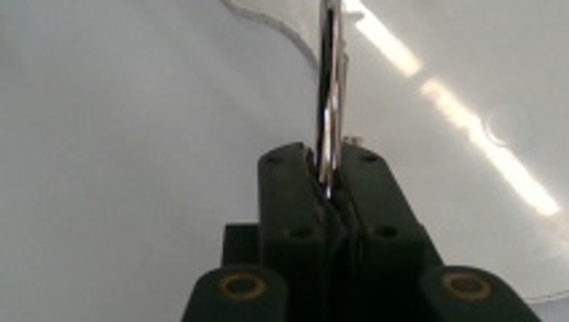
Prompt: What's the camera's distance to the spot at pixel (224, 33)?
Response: 31.1 centimetres or so.

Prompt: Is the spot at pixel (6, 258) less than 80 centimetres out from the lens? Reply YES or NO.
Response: YES

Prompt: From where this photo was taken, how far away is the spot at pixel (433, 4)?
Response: The depth is 29.1 centimetres.

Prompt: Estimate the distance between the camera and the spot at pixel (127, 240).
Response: Its depth is about 31.4 centimetres.

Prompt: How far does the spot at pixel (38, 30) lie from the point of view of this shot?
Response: About 32.3 centimetres from the camera.

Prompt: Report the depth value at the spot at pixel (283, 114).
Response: That's 30.6 centimetres.

